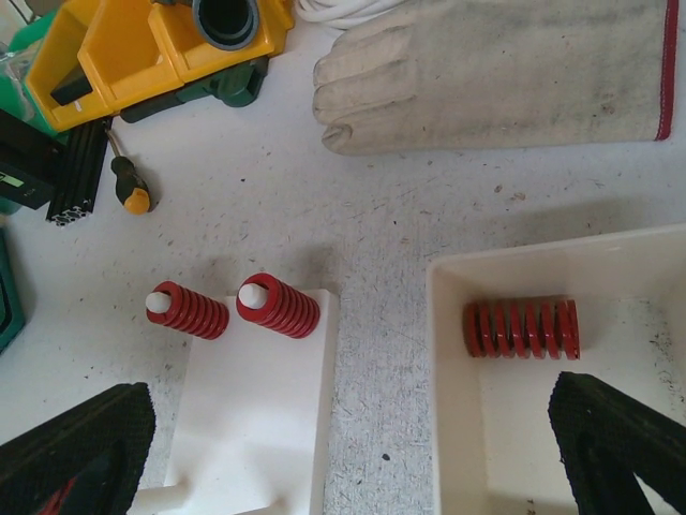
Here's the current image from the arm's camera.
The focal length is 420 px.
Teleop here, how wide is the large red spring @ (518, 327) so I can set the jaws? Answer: ~0.030 m
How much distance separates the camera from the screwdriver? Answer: ~0.418 m
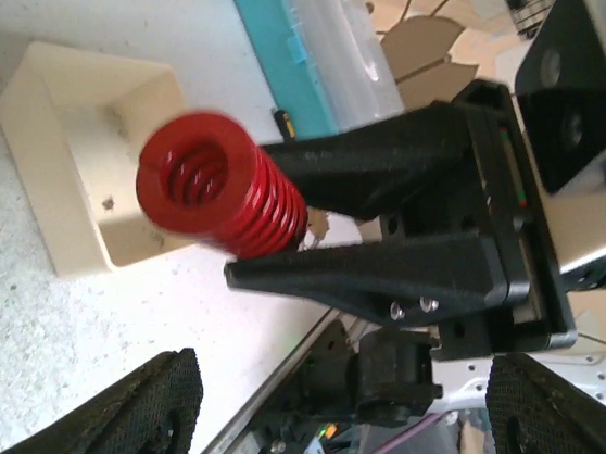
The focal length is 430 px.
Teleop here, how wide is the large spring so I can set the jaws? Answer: ~0.025 m
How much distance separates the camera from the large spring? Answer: ~0.101 m
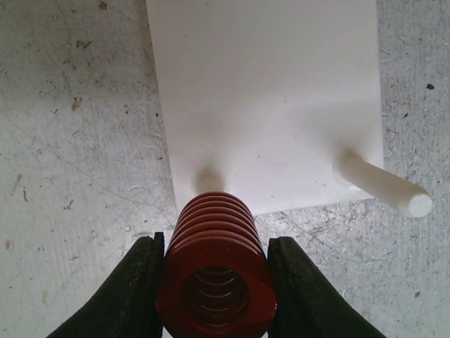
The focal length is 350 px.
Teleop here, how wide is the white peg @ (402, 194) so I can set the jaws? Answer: ~0.012 m
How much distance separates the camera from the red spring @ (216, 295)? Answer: ~0.095 m
